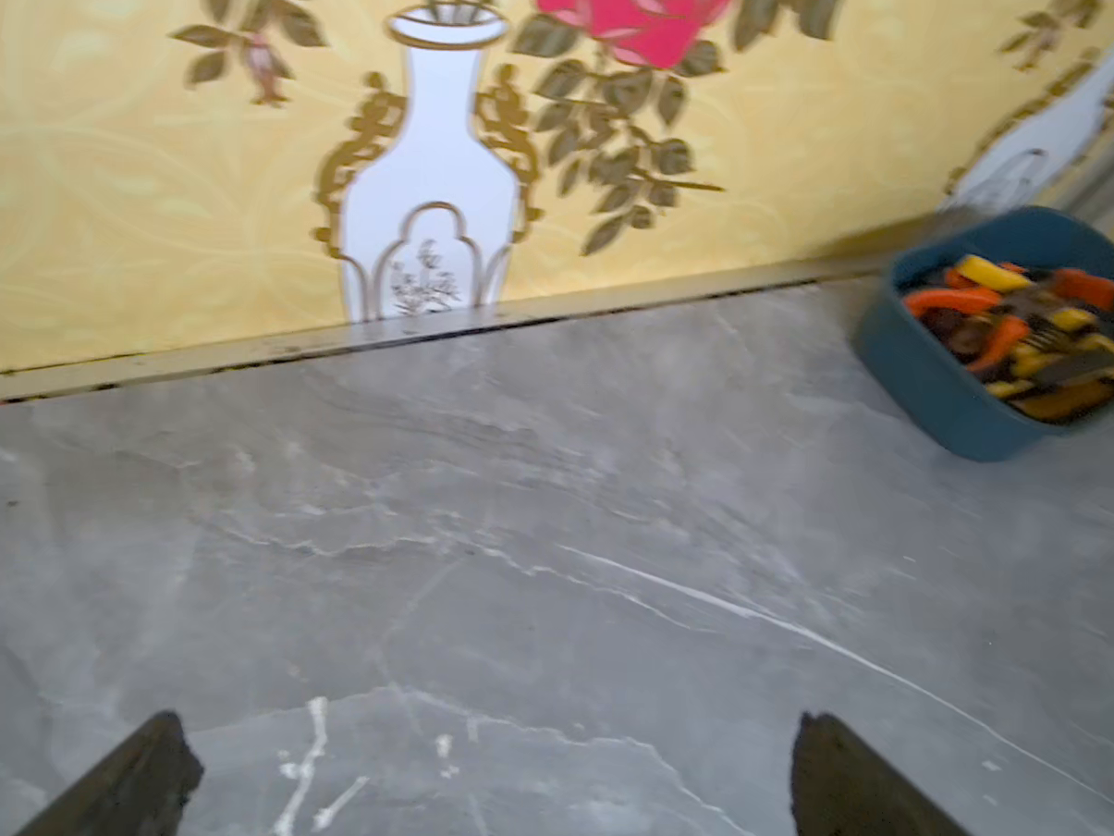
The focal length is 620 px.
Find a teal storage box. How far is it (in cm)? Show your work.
Location: (969, 421)
Edges: (971, 228), (1080, 431)
Size in pixels = sqrt((1080 - 971)**2 + (431 - 228)**2) = 230 px
Actual size ~ 17.2 cm
Distance from the camera = focal length * actual size / size in pixels = 620 * 17.2 / 230 = 46.4 cm
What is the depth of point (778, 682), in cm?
36.1
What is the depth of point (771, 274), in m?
0.56
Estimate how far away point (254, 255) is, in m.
0.41
